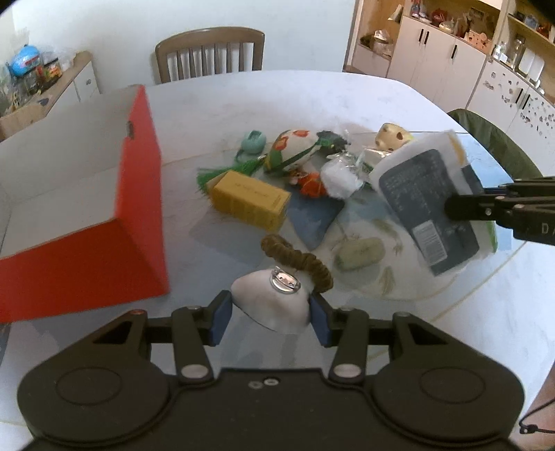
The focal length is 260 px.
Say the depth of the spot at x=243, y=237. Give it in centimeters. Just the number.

25.3

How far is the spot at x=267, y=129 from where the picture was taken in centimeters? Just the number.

36.4

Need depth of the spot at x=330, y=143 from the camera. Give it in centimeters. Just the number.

31.0

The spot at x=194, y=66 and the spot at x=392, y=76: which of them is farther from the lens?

spot at x=392, y=76

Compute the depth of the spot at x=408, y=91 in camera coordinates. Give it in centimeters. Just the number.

55.7

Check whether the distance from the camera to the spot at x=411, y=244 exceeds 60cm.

nope

